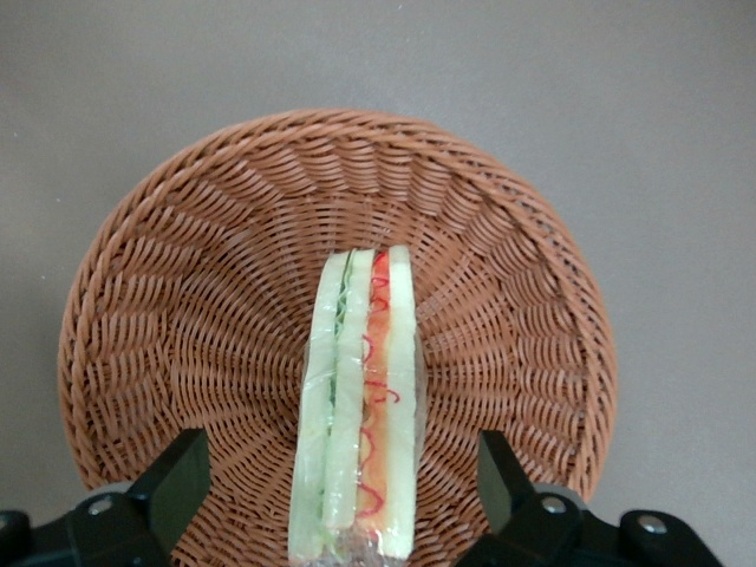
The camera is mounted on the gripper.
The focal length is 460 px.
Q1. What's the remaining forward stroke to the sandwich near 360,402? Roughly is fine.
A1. 0.03 meters

